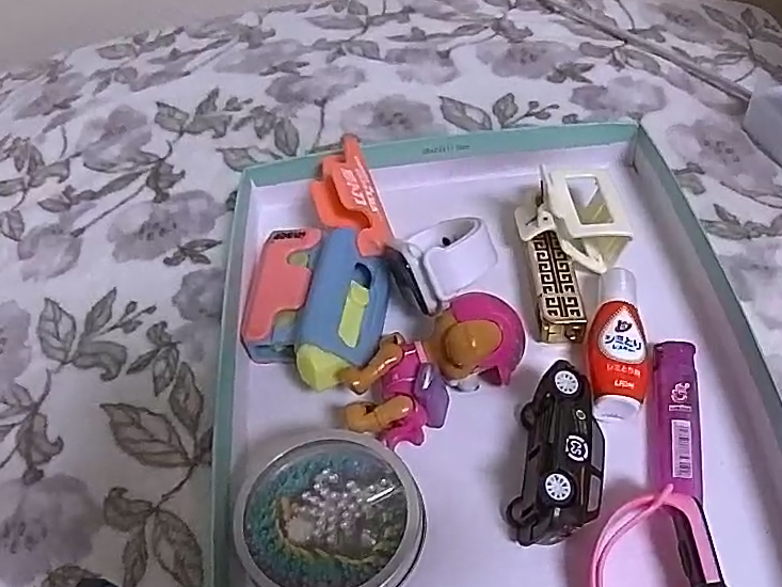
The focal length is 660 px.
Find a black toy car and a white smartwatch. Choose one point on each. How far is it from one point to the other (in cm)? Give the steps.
Black toy car: at (557, 457), depth ≈ 23.1 cm
White smartwatch: at (450, 259), depth ≈ 27.2 cm
Difference across the image ≈ 8.7 cm
Depth difference = 27.2 - 23.1 = 4.1 cm
Total distance = sqrt(difference across the image^2 + depth difference^2) = sqrt(8.7^2 + 4.1^2) = 9.6 cm
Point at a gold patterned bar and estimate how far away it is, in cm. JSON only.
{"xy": [559, 286], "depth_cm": 29.4}
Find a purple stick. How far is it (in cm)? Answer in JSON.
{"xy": [676, 419], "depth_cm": 25.6}
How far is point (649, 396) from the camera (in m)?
0.274
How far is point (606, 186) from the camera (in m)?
0.308
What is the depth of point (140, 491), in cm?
28.0
